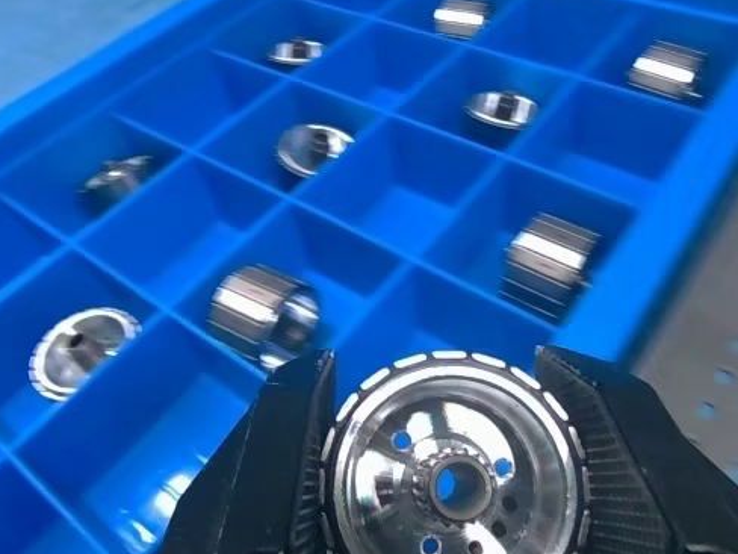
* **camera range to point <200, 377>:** 20.8 cm.
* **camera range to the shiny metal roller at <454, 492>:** 8.3 cm.
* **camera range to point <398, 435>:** 8.7 cm.
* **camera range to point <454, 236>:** 20.3 cm.
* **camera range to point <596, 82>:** 23.0 cm.
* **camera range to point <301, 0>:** 29.0 cm.
